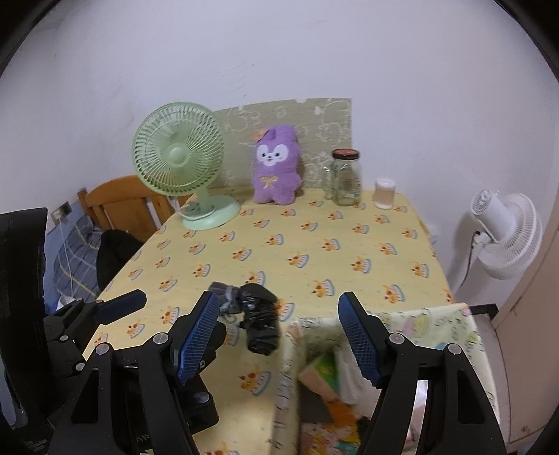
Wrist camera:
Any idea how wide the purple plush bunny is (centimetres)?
11.3 cm
